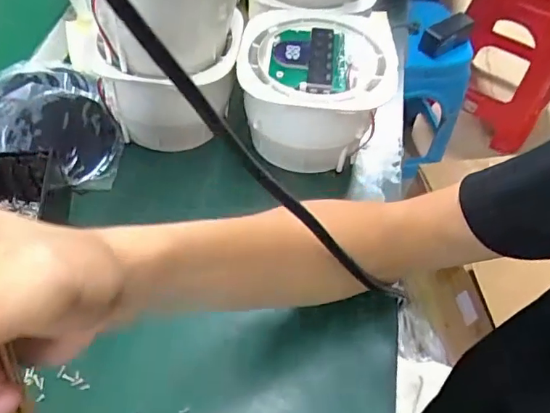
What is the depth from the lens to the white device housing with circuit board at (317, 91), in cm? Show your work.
Edges: (316, 10), (316, 173)
Physical size across the line of sight: about 15.9 cm
Apparent size = 173 - 10 = 163 px
Focal length: about 500 px
Distance = focal length * physical size / apparent size = 500 * 15.9 / 163 = 48.8 cm
